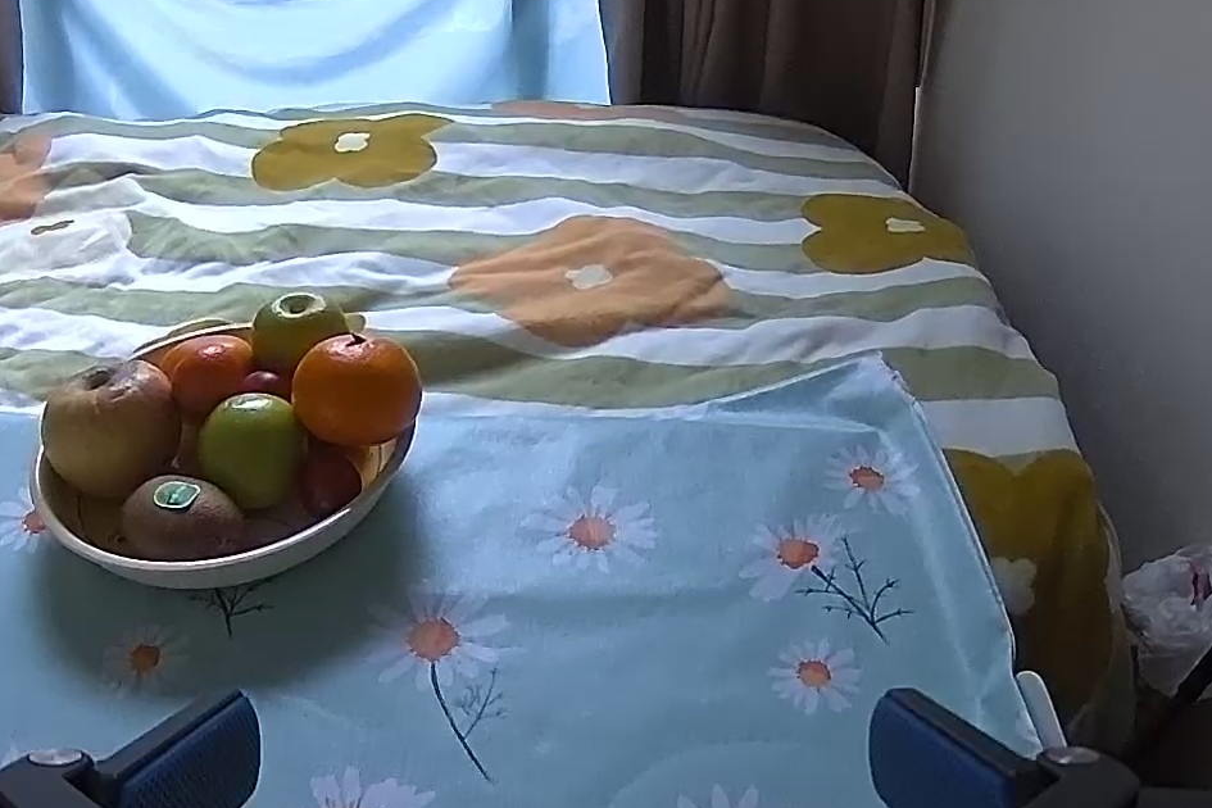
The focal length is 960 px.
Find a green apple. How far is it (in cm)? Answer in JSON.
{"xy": [290, 322], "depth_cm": 47.7}
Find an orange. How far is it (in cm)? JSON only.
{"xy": [354, 386], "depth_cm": 43.5}
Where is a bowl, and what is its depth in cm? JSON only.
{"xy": [84, 525], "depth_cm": 43.2}
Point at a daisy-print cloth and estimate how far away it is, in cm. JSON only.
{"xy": [568, 704], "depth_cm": 38.1}
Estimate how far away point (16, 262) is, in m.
1.061
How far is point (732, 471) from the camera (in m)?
0.497
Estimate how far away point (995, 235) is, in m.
1.246
